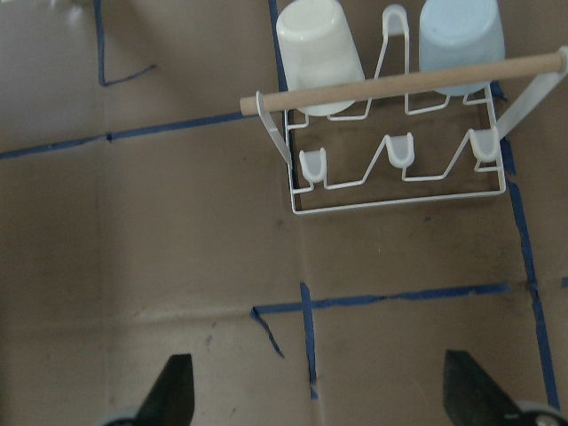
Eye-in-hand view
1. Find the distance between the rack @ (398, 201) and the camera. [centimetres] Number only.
46.0
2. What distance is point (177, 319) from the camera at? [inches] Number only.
19.3
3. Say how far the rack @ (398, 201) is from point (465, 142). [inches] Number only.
3.7
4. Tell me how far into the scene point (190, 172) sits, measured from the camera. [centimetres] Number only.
51.1
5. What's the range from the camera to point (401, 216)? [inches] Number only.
18.2
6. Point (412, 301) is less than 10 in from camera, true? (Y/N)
N
